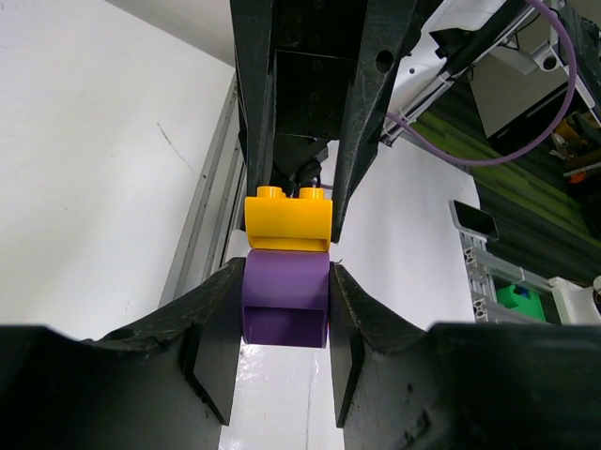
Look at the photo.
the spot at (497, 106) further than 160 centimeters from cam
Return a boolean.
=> true
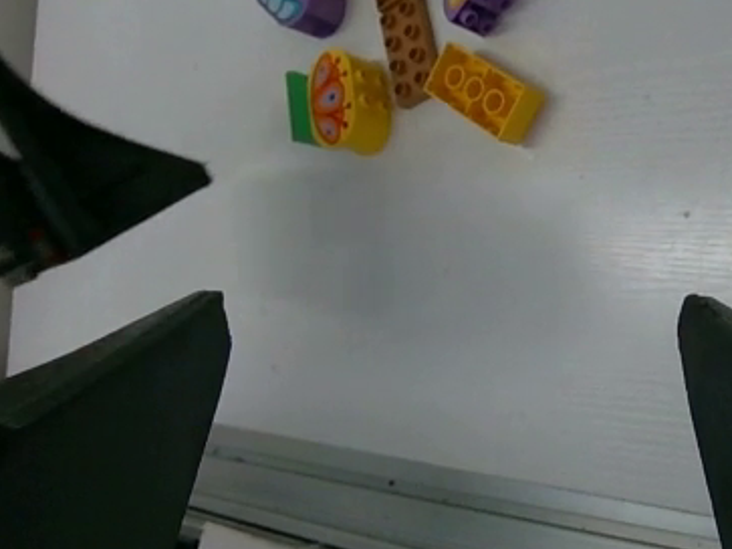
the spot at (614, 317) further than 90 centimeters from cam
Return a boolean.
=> false
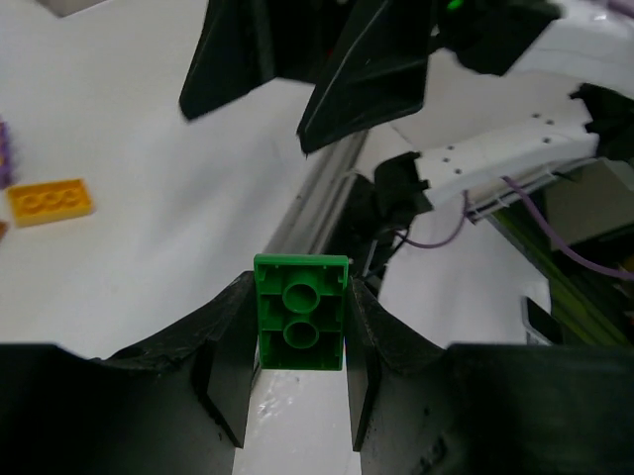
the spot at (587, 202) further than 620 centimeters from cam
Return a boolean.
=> false
